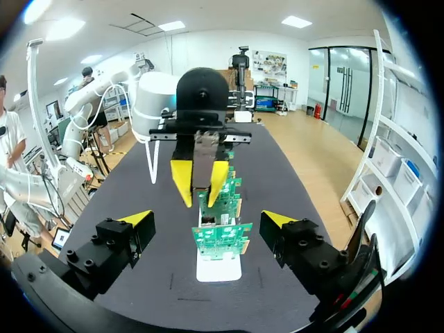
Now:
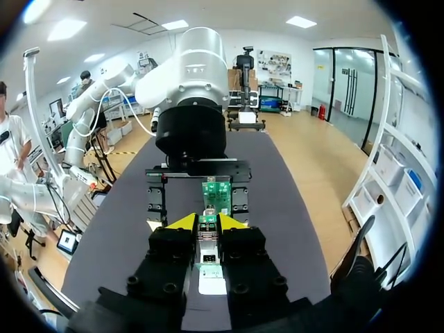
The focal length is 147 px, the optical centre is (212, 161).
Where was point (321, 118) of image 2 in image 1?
[317, 117]
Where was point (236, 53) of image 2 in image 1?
[231, 54]
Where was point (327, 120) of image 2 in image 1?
[323, 119]
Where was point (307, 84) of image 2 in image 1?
[303, 83]
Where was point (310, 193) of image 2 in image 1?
[308, 189]
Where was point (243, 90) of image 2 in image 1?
[239, 89]
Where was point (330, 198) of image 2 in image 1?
[328, 193]
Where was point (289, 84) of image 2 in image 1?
[285, 84]
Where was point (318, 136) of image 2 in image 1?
[314, 134]
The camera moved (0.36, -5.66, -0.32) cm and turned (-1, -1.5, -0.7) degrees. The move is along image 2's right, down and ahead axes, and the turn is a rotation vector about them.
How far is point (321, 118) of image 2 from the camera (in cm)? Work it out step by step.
Match in image 1: (317, 117)
Lens distortion: too large to triangulate
Depth ~ 323.6 cm
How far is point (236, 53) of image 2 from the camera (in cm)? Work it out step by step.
Match in image 1: (231, 54)
Lens distortion: too large to triangulate
Depth ~ 303.4 cm
